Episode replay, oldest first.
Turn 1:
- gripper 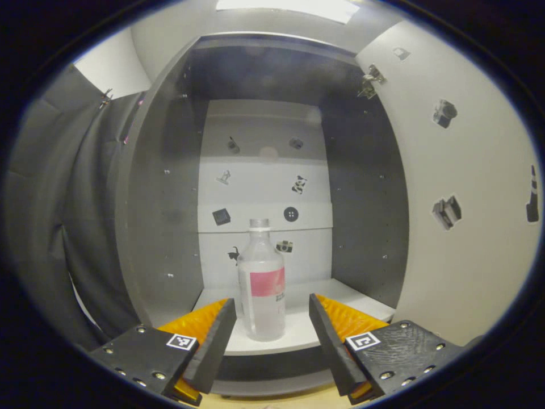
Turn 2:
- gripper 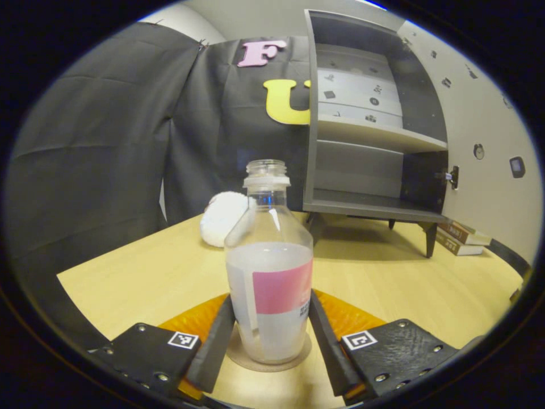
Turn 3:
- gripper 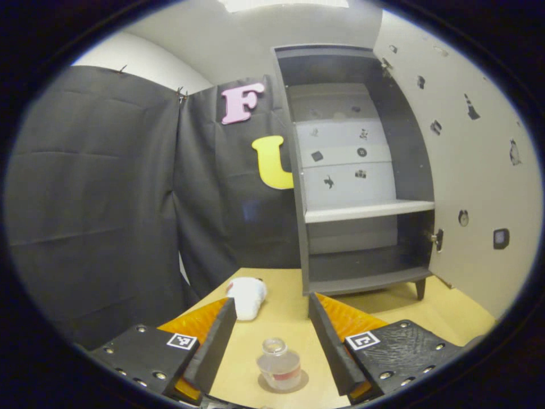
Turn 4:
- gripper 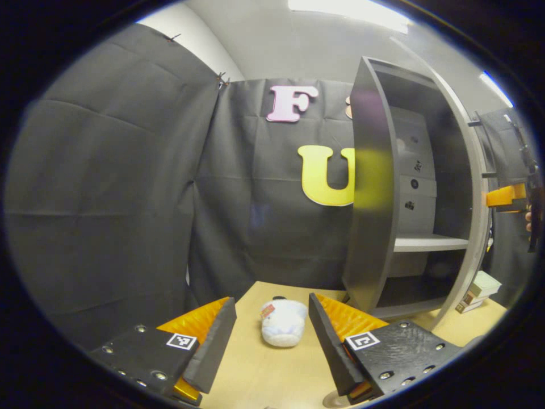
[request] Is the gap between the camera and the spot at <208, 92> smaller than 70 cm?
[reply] no
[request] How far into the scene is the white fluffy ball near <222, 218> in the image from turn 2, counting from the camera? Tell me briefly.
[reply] 40.0 cm or so.
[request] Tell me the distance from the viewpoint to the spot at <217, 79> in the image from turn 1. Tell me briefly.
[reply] Roughly 36.7 cm from the viewpoint.
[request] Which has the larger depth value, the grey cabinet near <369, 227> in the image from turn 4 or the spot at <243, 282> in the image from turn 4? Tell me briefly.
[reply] Farther: the spot at <243, 282> in the image from turn 4
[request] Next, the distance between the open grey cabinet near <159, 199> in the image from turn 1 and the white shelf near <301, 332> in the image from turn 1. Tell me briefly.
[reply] Around 31.3 cm, point to point.
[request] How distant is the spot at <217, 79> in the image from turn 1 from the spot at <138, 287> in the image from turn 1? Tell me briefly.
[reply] About 54.1 cm.
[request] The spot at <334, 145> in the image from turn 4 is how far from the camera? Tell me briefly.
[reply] About 81.8 cm from the camera.
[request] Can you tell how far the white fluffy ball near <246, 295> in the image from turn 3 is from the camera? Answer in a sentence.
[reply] I'd estimate 46.5 cm.
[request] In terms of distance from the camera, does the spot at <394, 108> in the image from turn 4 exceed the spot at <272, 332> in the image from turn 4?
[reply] yes
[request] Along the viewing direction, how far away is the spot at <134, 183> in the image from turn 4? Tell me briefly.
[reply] Roughly 55.0 cm.
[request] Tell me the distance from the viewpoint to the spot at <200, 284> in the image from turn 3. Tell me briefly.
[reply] Somewhere near 101.1 cm.
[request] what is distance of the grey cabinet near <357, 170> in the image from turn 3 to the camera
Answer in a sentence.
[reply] The depth is 63.6 cm.
